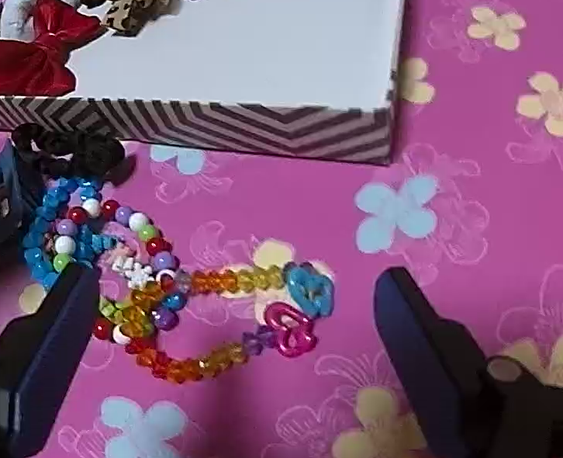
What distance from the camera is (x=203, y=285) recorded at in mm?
198

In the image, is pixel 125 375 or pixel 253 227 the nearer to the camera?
pixel 125 375

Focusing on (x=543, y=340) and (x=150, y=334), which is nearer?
(x=543, y=340)

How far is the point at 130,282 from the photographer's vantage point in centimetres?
19.9

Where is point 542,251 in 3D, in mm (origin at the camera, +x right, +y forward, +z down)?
(108, 175, 13)

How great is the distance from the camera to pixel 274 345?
182 mm

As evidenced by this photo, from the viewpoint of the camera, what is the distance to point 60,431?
0.179 meters

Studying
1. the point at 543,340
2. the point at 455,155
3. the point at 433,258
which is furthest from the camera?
the point at 455,155

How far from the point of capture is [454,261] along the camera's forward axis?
7.22 inches

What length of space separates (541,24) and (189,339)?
257mm

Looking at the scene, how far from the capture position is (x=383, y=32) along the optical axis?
254mm

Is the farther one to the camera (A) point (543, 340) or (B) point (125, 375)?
(B) point (125, 375)

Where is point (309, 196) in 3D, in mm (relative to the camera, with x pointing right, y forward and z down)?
(12, 214, -14)

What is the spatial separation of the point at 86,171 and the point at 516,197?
0.691 feet

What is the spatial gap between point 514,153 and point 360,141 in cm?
7.5

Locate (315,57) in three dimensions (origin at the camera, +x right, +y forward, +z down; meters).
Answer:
(0.020, 0.255, -0.096)

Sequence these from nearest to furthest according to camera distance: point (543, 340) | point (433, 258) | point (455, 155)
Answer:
1. point (543, 340)
2. point (433, 258)
3. point (455, 155)

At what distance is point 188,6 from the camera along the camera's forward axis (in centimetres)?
30.9

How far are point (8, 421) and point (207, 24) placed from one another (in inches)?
11.14

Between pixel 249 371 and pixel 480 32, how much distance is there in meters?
0.218

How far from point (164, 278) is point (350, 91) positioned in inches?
5.21

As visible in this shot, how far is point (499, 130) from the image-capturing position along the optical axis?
20.8cm

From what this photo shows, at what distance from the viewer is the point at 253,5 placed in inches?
11.52
